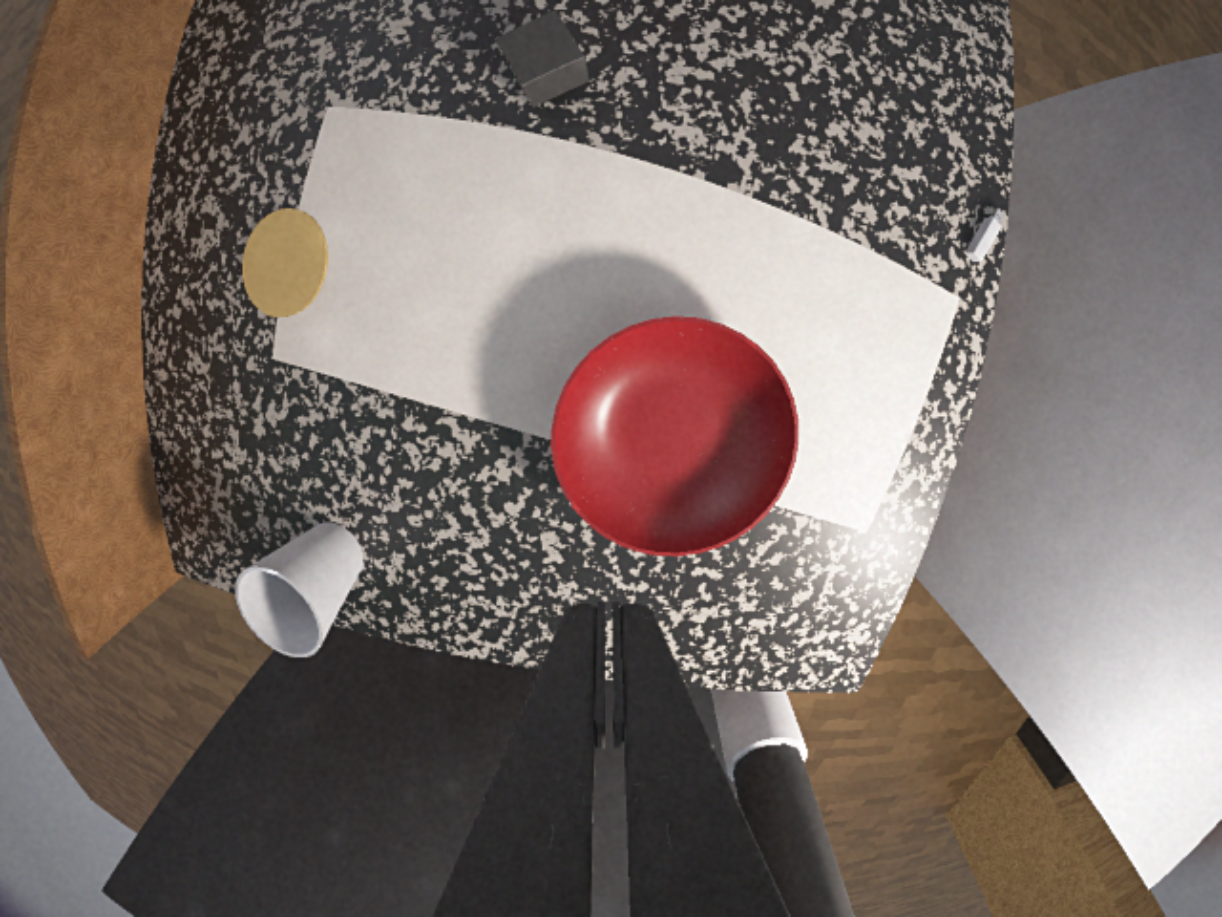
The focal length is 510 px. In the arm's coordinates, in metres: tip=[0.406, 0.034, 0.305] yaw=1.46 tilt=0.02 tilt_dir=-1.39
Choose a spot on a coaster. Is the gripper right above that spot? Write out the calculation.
Coaster: pixel (285, 262)
Spot straight below the gripper: (617, 368)
Error right in the picture ≈ -0.260 m
Error up in the picture ≈ 0.095 m
Picture right, in the arm's axes = (cos(yaw), sin(yaw)) = (cos(1.46), sin(1.46)) = (0.111, 0.994)
Picture up, in the arm's axes = (-sin(yaw), cos(yaw)) = (-0.994, 0.111)
Move = error right × picture right + error up × picture up = -0.260 × (0.111, 0.994) + 0.095 × (-0.994, 0.111) = (-0.123, -0.248) m
Target = tip + move = (0.406, 0.034) + (-0.123, -0.248) = (0.283, -0.214) m
Distance to move = √((-0.123)² + (-0.248)²) = 0.277 m
Lined up (within 0.02 m)? 0.277 ≥ 0.02, so no
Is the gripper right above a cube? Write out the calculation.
Cube: pixel (545, 58)
Spot straight below the gripper: (617, 368)
Error right in the picture ≈ -0.044 m
Error up in the picture ≈ 0.207 m
Picture right, in the arm's axes = (cos(yaw), sin(yaw)) = (cos(1.46), sin(1.46)) = (0.111, 0.994)
Picture up, in the arm's axes = (-sin(yaw), cos(yaw)) = (-0.994, 0.111)
Move = error right × picture right + error up × picture up = -0.044 × (0.111, 0.994) + 0.207 × (-0.994, 0.111) = (-0.211, -0.021) m
Target = tip + move = (0.406, 0.034) + (-0.211, -0.021) = (0.195, 0.013) m
Distance to move = √((-0.211)² + (-0.021)²) = 0.212 m
Lined up (within 0.02 m)? 0.212 ≥ 0.02, so no
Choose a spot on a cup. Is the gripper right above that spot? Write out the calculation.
Cup: pixel (314, 575)
Spot straight below the gripper: (617, 368)
Error right in the picture ≈ -0.224 m
Error up in the picture ≈ -0.134 m
Picture right, in the arm's axes = (cos(yaw), sin(yaw)) = (cos(1.46), sin(1.46)) = (0.111, 0.994)
Picture up, in the arm's axes = (-sin(yaw), cos(yaw)) = (-0.994, 0.111)
Move = error right × picture right + error up × picture up = -0.224 × (0.111, 0.994) + (-0.134) × (-0.994, 0.111) = (0.108, -0.238) m
Target = tip + move = (0.406, 0.034) + (0.108, -0.238) = (0.514, -0.204) m
Distance to move = √(0.108² + (-0.238)²) = 0.261 m
Lined up (within 0.02 m)? 0.261 ≥ 0.02, so no
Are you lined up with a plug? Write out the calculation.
Plug: pixel (986, 235)
Spot straight below the gripper: (617, 368)
Error right in the picture ≈ 0.291 m
Error up in the picture ≈ 0.120 m
Picture right, in the arm's axes = (cos(yaw), sin(yaw)) = (cos(1.46), sin(1.46)) = (0.111, 0.994)
Picture up, in the arm's axes = (-sin(yaw), cos(yaw)) = (-0.994, 0.111)
Move = error right × picture right + error up × picture up = 0.291 × (0.111, 0.994) + 0.120 × (-0.994, 0.111) = (-0.087, 0.303) m
Target = tip + move = (0.406, 0.034) + (-0.087, 0.303) = (0.319, 0.337) m
Distance to move = √((-0.087)² + 0.303²) = 0.315 m
Lined up (within 0.02 m)? 0.315 ≥ 0.02, so no
